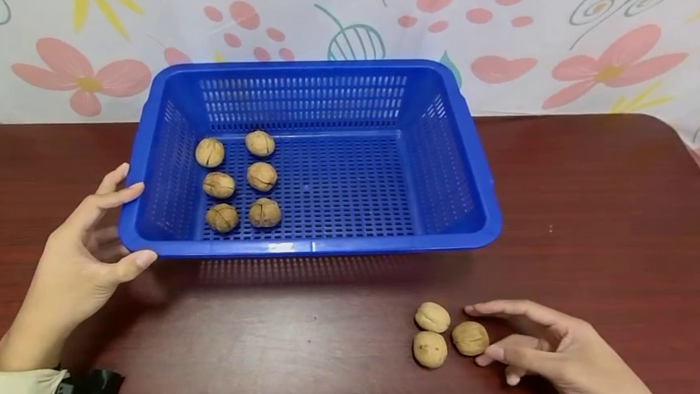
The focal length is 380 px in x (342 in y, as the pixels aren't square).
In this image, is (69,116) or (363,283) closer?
(363,283)

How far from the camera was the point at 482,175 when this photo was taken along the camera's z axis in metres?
0.385

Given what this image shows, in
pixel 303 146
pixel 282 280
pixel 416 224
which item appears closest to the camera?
pixel 282 280

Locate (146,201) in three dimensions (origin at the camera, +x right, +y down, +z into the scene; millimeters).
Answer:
(-195, 5, 349)

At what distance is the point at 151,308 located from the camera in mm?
381

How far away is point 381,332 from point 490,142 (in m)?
0.375

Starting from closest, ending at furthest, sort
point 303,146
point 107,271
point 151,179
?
1. point 107,271
2. point 151,179
3. point 303,146

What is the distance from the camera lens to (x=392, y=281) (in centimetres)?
43.4

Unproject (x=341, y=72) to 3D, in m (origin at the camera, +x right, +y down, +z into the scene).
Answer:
(-0.012, -0.170, 0.487)

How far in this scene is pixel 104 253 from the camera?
0.349 meters

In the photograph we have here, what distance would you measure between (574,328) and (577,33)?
32.9 cm

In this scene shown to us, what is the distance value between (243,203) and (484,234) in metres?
0.272

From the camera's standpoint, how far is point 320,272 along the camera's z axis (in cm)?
43.1

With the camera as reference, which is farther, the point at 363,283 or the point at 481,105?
the point at 481,105

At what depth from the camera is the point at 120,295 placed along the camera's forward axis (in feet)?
1.269

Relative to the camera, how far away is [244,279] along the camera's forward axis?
41.3 centimetres

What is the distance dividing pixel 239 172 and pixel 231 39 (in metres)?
0.171

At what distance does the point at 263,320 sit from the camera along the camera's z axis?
39.1 cm

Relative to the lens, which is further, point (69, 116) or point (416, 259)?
point (69, 116)

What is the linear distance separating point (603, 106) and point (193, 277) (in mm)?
597

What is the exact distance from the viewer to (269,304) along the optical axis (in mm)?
403

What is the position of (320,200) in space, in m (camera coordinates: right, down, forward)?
(-0.038, 0.005, 0.473)

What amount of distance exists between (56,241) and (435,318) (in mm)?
355
